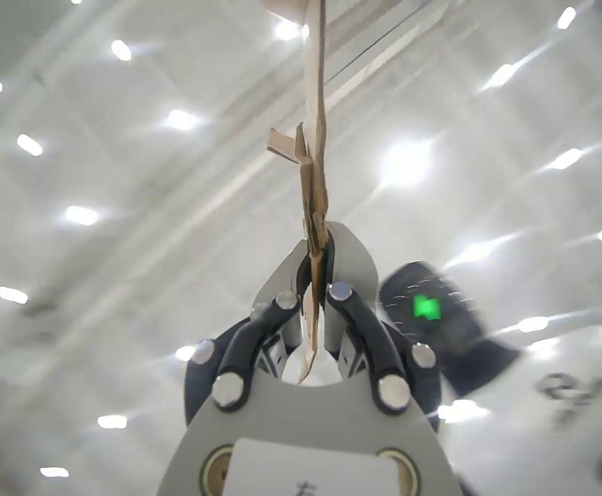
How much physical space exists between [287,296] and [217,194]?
3.82 m

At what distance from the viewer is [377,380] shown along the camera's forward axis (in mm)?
58

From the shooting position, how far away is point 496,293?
320.3cm

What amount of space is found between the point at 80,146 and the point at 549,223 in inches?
275.64

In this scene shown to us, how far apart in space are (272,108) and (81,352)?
5.46m

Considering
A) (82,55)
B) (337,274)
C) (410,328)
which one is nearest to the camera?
(337,274)

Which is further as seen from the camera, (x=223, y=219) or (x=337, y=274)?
(x=223, y=219)

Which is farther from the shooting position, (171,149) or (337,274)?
(171,149)

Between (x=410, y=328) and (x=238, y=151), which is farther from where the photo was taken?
(x=238, y=151)

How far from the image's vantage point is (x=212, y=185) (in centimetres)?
356.1

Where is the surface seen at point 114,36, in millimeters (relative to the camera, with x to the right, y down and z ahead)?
(-2965, -3040, 2967)

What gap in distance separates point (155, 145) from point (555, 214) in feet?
19.72

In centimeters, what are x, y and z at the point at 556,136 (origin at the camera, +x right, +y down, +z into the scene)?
(347.6, -144.8, 298.3)

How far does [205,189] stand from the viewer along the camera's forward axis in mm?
3573

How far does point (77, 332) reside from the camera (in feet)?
11.98

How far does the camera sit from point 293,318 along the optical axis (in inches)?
3.25

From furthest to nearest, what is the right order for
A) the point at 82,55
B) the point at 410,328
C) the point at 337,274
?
the point at 82,55 > the point at 410,328 > the point at 337,274

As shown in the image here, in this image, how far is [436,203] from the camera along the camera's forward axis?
3.32 metres

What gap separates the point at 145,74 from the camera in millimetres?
3158

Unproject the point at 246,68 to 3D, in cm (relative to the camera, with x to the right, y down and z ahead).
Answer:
(-91.8, -247.0, 315.5)

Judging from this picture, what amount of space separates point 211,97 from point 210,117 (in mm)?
268

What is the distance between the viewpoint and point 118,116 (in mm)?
3231

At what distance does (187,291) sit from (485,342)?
162.11 inches
